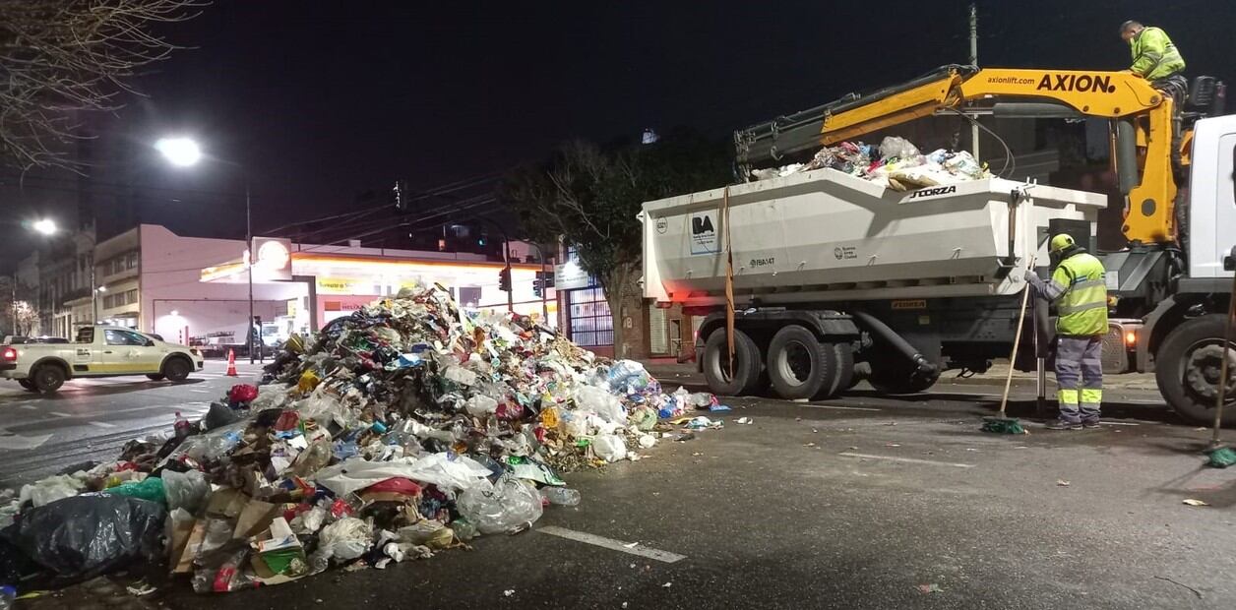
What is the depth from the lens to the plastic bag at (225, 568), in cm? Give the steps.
Edges: (191, 581), (252, 581)
Physical size parallel to the image plane ≈ 29.2 cm
Size in the image = 252 - 191 = 61 px
Focal length ≈ 750 px
Distance from the camera = focal length · physical size / size in the image = 750 · 29.2 / 61 = 359.0 cm
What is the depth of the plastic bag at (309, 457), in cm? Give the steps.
Edges: (294, 474), (331, 441)
Physical size parallel to the image plane ≈ 28.9 cm
Size in the image = √((331 - 294)² + (474 - 441)²) = 50 px
Distance from the camera = focal length · physical size / size in the image = 750 · 28.9 / 50 = 433.5 cm
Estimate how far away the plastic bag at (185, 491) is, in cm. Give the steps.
Edges: (163, 489), (211, 489)
Physical size parallel to the image plane ≈ 26.5 cm
Size in the image = 211 - 163 = 48 px
Distance from the camera = focal length · physical size / size in the image = 750 · 26.5 / 48 = 414.1 cm
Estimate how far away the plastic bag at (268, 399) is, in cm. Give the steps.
Edges: (251, 402), (289, 394)
Physical size parallel to the image plane ≈ 31.4 cm
Size in the image = √((289 - 251)² + (402 - 394)²) = 39 px
Distance from the camera = focal length · physical size / size in the image = 750 · 31.4 / 39 = 603.8 cm
